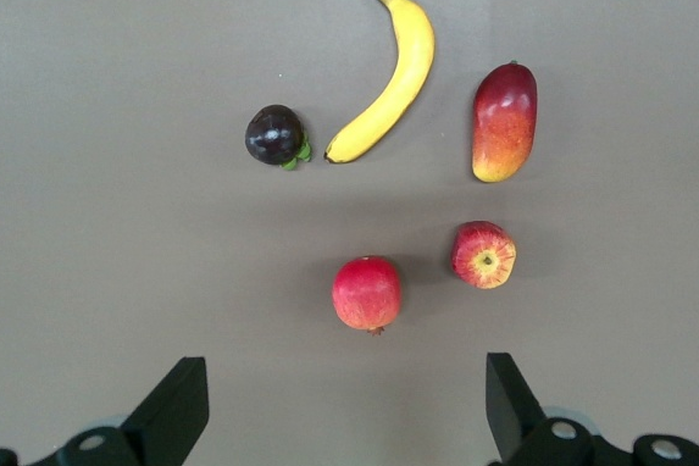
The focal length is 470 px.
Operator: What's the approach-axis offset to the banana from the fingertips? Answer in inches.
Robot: 12.6in
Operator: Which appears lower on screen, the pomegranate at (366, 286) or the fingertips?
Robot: the fingertips
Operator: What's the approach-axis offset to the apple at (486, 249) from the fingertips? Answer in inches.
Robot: 12.4in
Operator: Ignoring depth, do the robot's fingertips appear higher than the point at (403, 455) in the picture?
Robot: yes
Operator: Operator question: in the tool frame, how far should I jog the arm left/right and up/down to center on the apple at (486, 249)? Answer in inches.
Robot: right by 4.6in; down by 1.1in
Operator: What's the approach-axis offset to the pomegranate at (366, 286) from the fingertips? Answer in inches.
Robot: 12.9in
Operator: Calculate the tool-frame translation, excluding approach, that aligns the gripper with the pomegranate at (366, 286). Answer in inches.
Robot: left by 0.2in; down by 2.8in
